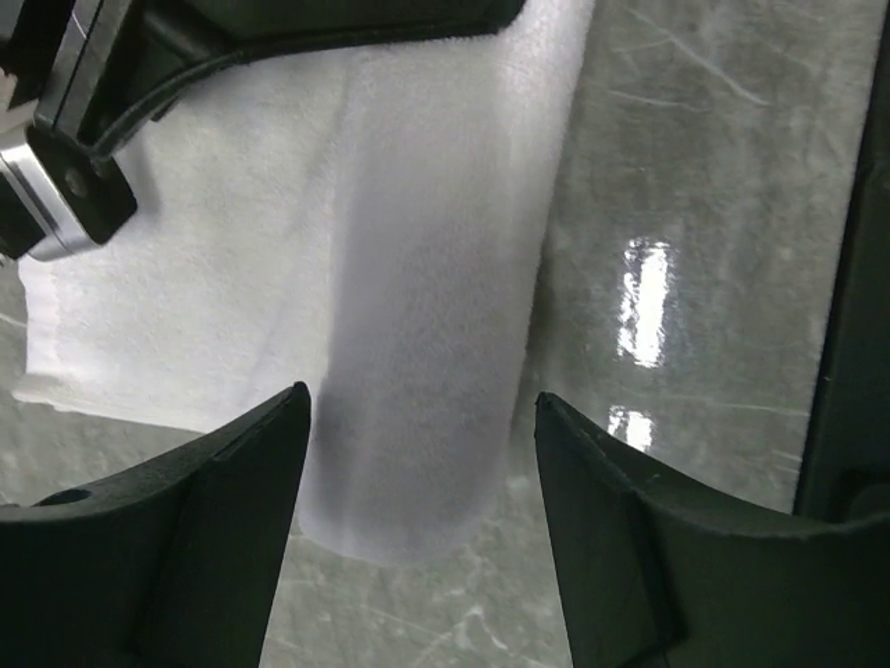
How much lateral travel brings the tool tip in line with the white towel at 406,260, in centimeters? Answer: left 0.6 cm
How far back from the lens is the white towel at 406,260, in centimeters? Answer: 16.6 cm
